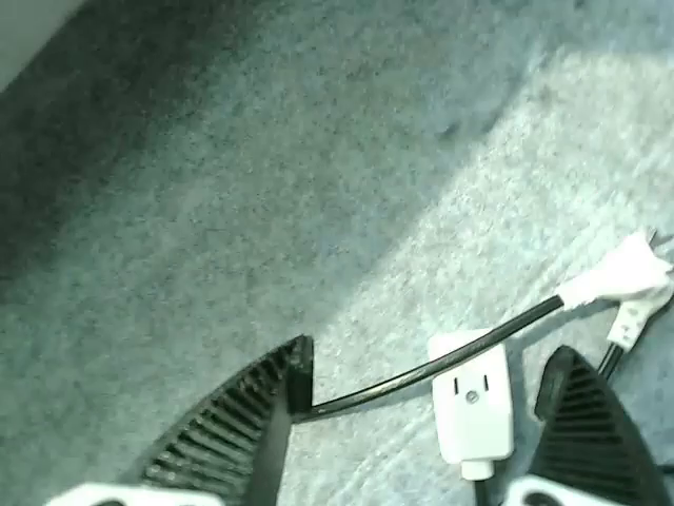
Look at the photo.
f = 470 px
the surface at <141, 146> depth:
26.9 cm
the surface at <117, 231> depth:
26.0 cm
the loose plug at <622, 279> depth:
20.0 cm
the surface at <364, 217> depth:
23.8 cm
